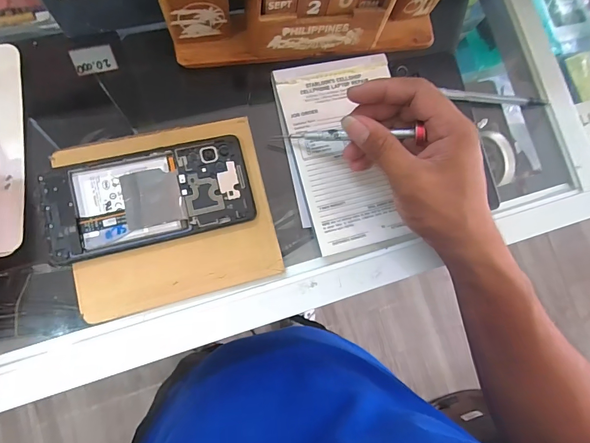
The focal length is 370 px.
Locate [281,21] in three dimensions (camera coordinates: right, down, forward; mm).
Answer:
(-10, -155, 285)

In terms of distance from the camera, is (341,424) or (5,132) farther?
(5,132)

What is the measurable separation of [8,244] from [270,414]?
22.4 centimetres

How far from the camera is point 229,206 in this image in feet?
0.973

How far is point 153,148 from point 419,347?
4.497 feet

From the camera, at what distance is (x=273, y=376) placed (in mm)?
292

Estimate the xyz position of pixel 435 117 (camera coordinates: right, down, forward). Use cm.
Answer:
(9.7, -7.2, 25.7)

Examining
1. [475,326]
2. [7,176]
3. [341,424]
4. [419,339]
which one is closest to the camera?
[341,424]

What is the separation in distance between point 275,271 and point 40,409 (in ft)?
4.487

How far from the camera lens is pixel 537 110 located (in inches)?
14.72

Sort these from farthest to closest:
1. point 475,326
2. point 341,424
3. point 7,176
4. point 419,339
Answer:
1. point 419,339
2. point 475,326
3. point 7,176
4. point 341,424

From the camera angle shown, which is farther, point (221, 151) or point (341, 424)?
point (221, 151)

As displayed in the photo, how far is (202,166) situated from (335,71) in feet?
0.478

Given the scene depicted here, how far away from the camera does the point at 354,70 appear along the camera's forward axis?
331mm

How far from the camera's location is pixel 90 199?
281 millimetres

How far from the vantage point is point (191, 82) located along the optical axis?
383mm

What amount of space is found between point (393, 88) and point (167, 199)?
0.613ft

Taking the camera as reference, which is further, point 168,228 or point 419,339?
point 419,339

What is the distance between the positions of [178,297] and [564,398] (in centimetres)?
30.4

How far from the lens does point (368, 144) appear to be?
0.272m

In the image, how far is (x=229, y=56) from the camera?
1.035ft

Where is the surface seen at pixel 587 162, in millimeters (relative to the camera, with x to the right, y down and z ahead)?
(286, -58, 367)

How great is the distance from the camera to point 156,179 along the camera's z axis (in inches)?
11.30
